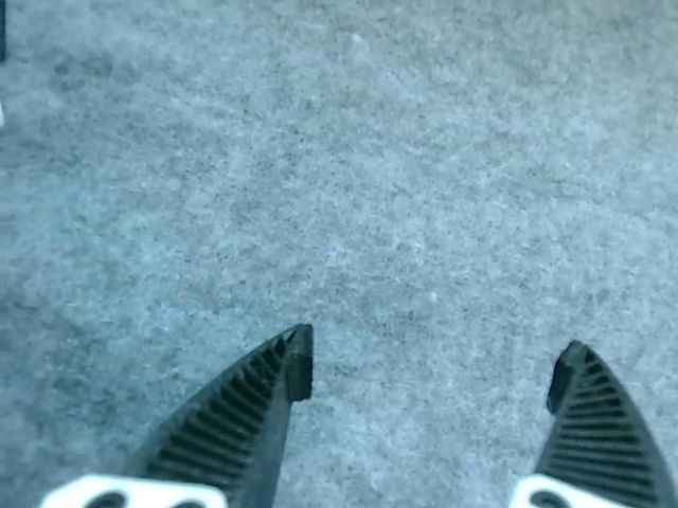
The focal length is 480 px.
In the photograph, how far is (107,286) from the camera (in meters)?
0.152

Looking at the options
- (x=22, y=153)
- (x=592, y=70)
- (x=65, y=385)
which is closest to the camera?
(x=65, y=385)

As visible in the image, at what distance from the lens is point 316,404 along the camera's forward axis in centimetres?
14.9

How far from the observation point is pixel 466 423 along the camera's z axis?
155 mm

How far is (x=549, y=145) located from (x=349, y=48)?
0.092m

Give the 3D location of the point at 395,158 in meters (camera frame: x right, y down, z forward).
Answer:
(0.017, -0.037, 0.183)

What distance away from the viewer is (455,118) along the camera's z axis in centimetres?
19.4

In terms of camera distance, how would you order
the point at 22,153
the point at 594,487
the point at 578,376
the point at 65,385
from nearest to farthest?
1. the point at 594,487
2. the point at 578,376
3. the point at 65,385
4. the point at 22,153

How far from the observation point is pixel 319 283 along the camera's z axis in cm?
16.2

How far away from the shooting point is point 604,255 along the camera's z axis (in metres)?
0.183

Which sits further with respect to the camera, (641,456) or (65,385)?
(65,385)

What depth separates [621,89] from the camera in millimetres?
215

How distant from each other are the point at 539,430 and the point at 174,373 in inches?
4.66

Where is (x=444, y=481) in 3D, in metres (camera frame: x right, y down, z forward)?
(0.029, 0.070, 0.148)

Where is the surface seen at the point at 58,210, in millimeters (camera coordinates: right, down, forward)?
(-96, -15, 158)

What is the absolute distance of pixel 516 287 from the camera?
0.564 ft

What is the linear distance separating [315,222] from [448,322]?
58 mm

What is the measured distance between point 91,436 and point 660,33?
11.52 inches

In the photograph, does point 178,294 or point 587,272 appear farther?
point 587,272

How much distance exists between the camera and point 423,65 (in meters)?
0.201

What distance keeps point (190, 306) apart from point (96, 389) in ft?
0.115

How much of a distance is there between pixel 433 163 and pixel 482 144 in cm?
2.3

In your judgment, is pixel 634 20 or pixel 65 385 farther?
pixel 634 20
